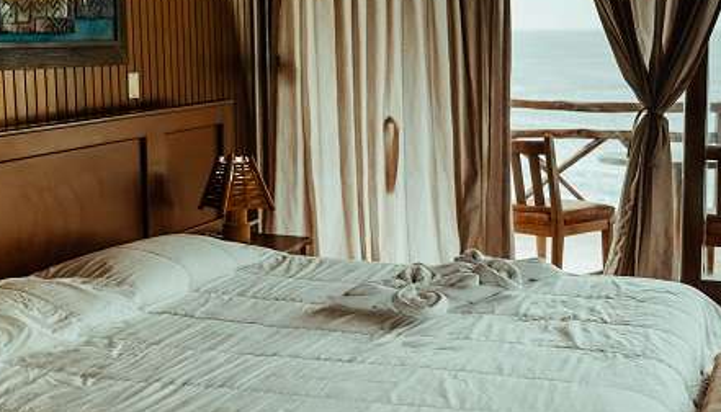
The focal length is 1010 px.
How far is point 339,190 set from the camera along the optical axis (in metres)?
5.10

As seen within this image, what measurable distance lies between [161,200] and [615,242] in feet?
6.68

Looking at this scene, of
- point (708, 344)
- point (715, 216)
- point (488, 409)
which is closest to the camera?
point (488, 409)

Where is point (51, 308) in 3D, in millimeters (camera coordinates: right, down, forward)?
(-871, 287, 2896)

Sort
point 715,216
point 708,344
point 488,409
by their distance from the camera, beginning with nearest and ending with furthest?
point 488,409 → point 708,344 → point 715,216

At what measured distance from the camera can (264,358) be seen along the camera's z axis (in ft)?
8.73

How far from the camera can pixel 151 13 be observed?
13.7 ft

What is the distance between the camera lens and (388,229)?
4985 mm

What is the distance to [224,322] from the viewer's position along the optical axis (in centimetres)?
302

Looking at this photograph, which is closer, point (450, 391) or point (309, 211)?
point (450, 391)

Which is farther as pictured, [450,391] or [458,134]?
[458,134]

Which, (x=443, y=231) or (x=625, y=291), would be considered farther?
(x=443, y=231)

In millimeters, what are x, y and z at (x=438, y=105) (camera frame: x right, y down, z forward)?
(375, -480, 4817)

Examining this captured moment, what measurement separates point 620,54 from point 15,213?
2.66m

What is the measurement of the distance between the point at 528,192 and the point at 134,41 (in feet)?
6.56

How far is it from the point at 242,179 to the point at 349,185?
0.90 metres

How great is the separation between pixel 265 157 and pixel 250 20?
70cm

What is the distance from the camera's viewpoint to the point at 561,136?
492 centimetres

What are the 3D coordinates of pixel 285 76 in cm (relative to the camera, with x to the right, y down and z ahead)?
(-38, -65, 506)

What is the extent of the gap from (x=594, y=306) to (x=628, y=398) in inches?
30.3

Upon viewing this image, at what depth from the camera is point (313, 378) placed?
8.15 feet

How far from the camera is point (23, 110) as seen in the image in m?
3.47

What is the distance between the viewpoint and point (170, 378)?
8.28 ft
